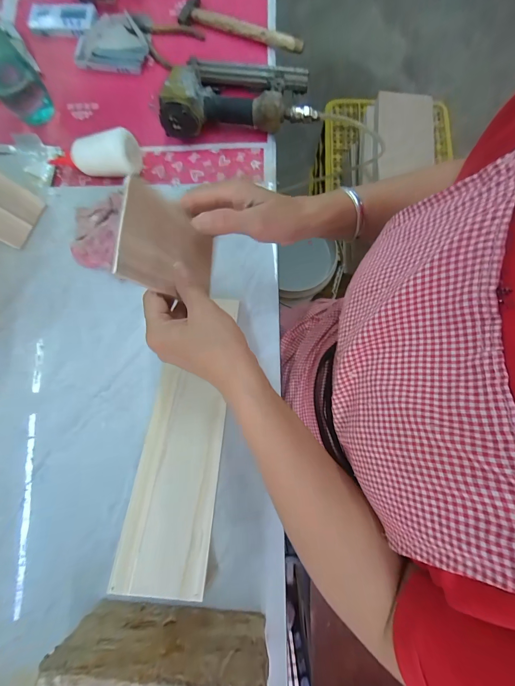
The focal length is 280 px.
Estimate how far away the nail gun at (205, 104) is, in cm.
47.8
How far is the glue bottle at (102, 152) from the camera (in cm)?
47.2
